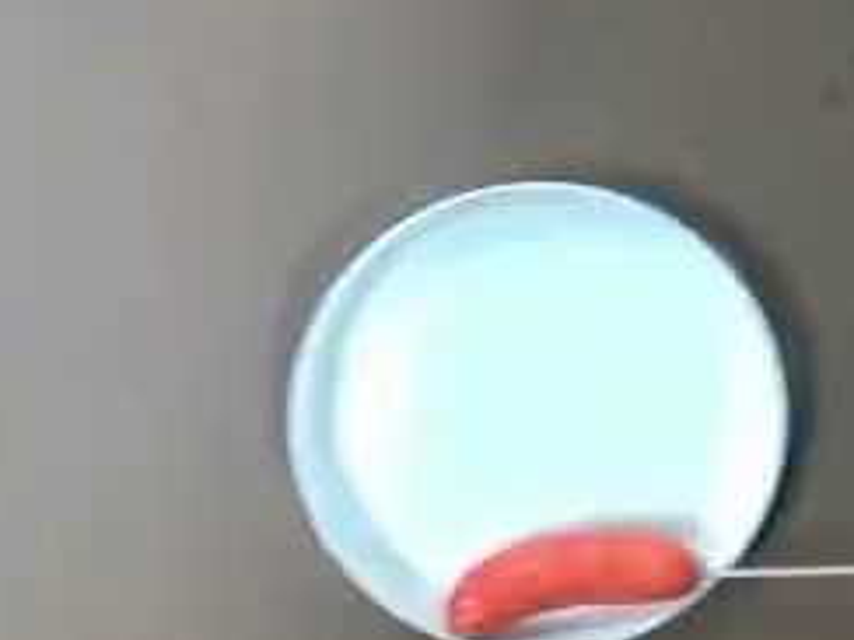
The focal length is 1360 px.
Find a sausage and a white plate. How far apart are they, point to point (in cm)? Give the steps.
Sausage: pixel (586, 564), depth ≈ 51.0 cm
White plate: pixel (537, 361), depth ≈ 52.0 cm
Gap in the image plane ≈ 7.8 cm
Depth gap = 52.0 - 51.0 = 1.0 cm
Distance = √(gap in the image plane² + depth gap²) = √(7.8² + 1.0²) = 7.9 cm
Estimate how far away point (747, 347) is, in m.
0.507
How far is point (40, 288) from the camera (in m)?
0.532
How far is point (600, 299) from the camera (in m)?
0.512
